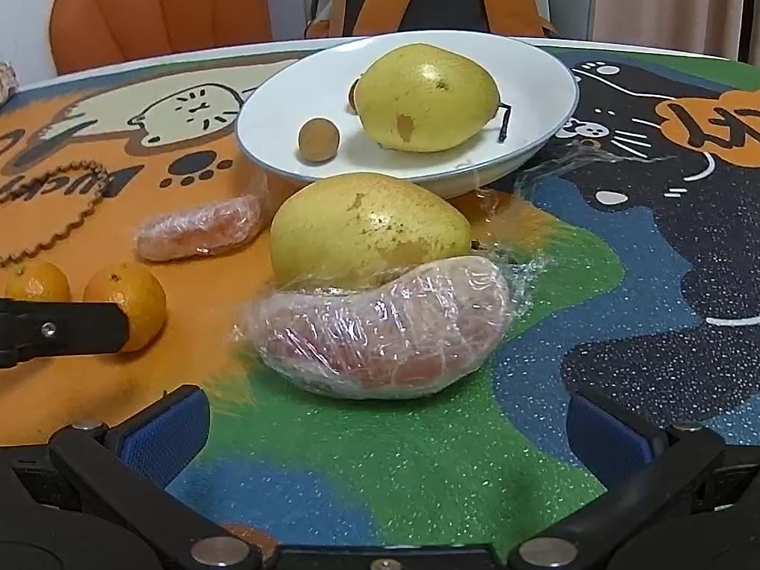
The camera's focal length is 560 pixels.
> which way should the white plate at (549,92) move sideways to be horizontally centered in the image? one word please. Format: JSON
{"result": "left"}
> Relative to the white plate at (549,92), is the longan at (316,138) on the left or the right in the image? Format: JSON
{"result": "left"}
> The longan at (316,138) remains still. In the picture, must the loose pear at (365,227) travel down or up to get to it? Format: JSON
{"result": "up"}
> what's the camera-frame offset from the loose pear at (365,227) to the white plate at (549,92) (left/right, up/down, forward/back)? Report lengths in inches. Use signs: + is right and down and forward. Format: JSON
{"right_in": 4.2, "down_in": -3.5, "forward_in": 4.4}
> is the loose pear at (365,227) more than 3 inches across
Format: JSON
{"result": false}
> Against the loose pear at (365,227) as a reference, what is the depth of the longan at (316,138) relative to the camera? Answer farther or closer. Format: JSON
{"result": "farther"}
